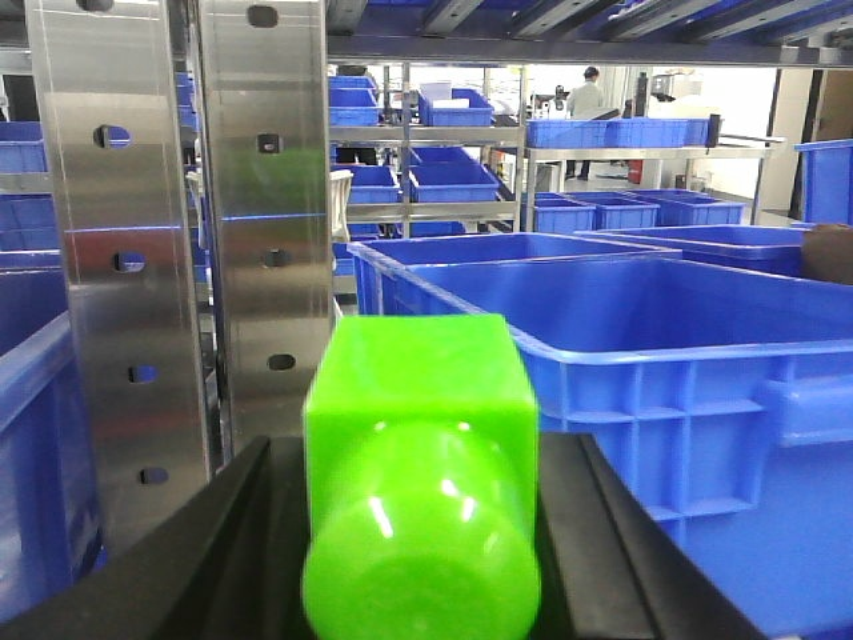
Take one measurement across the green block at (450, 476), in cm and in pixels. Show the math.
Physical size ~ 3.1 cm
Opposite edges: (307, 476), (537, 476)
Size in pixels = 537 - 307 = 230 px
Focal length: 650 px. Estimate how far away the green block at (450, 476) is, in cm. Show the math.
Depth = focal length * physical size / size in pixels = 650 * 3.1 / 230 = 8.8 cm
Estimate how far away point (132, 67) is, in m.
0.24
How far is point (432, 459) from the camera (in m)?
0.08
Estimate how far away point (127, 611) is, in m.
0.07
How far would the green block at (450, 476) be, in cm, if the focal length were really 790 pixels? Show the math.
Depth = focal length * physical size / size in pixels = 790 * 3.1 / 230 = 10.6 cm
